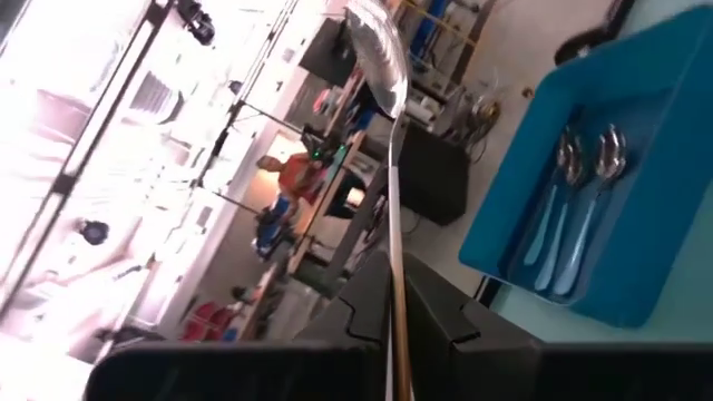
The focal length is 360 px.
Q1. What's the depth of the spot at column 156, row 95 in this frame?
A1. Approximately 3.73 m.

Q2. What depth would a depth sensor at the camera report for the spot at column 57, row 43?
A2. Approximately 2.55 m.

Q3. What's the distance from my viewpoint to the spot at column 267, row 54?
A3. Approximately 4.38 m.

